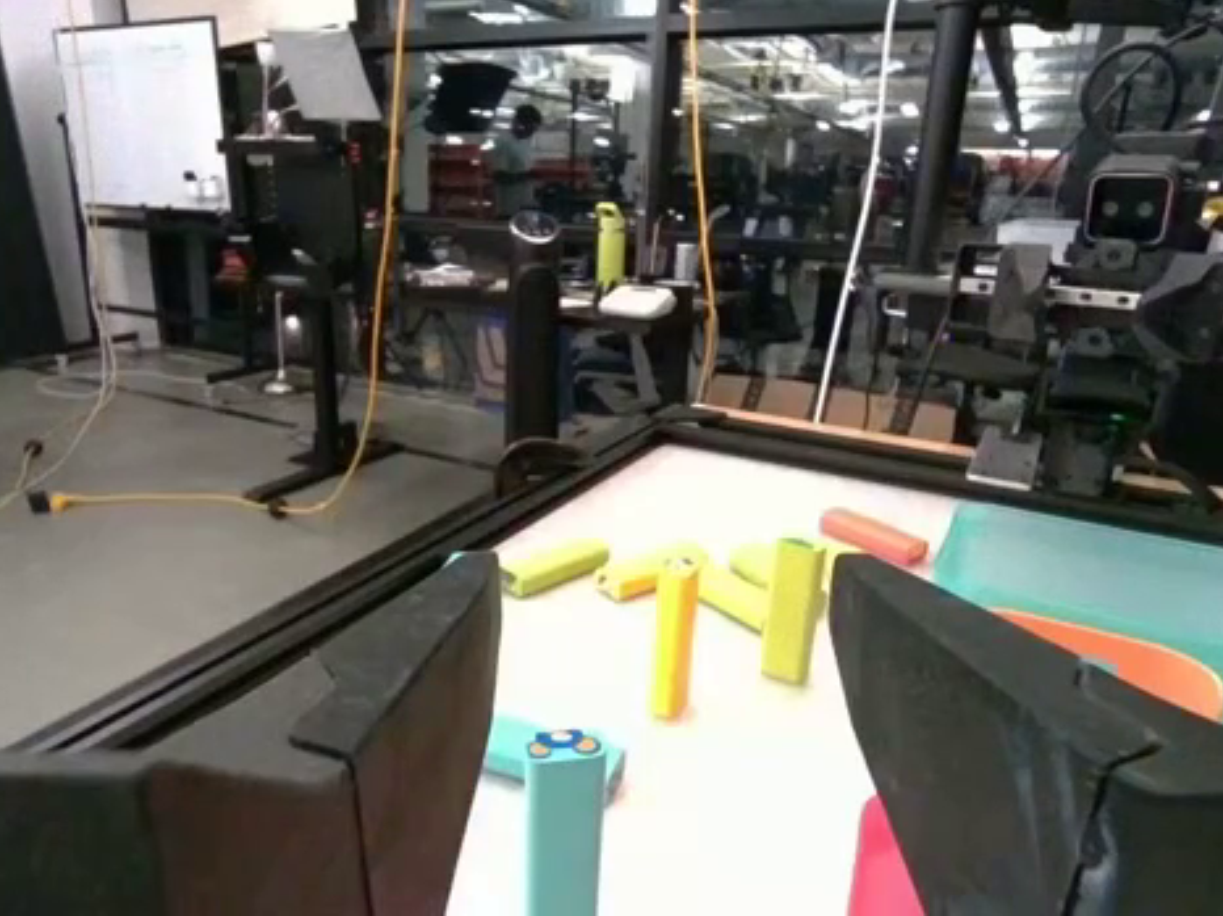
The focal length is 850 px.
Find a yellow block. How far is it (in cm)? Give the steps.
Pixel: (681, 578)
Endpoints: (668, 718), (680, 561)
Span in pixels = √((680 - 668)² + (718 - 561)²) = 157 px
True span ≈ 7.8 cm
Distance = focal length × true span / span in pixels = 850 × 7.8 / 157 = 42.2 cm
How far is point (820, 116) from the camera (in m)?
3.214
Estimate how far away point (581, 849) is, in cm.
26.3
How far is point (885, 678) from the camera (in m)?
0.089
